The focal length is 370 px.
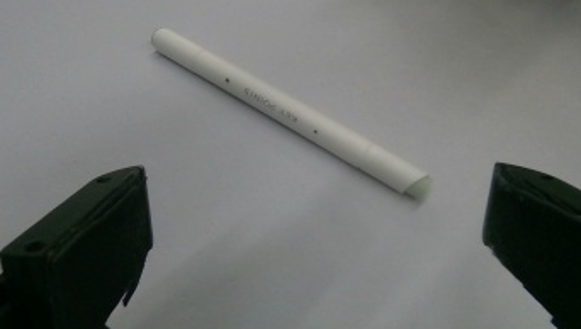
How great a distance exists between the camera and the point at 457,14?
24.6 cm

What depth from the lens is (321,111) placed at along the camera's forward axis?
0.583 ft

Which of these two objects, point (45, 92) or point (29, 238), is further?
point (45, 92)

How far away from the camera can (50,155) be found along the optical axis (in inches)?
5.63

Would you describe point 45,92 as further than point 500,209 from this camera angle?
Yes

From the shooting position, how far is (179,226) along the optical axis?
13.5 centimetres

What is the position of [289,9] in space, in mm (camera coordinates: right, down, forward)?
(-1, -94, 222)

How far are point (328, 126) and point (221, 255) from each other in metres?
0.069

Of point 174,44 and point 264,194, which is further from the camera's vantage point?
point 174,44

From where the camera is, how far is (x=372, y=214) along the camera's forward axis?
0.150 m

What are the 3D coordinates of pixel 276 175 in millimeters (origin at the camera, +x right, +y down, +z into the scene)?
(-6, 5, 153)

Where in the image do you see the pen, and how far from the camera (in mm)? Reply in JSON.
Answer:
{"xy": [293, 112], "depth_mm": 160}

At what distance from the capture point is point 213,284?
4.92 inches

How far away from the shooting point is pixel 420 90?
197 millimetres

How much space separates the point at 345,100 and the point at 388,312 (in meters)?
0.100

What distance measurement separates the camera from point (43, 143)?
0.145m

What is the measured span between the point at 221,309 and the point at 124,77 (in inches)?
4.61

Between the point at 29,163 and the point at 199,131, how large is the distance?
0.067m
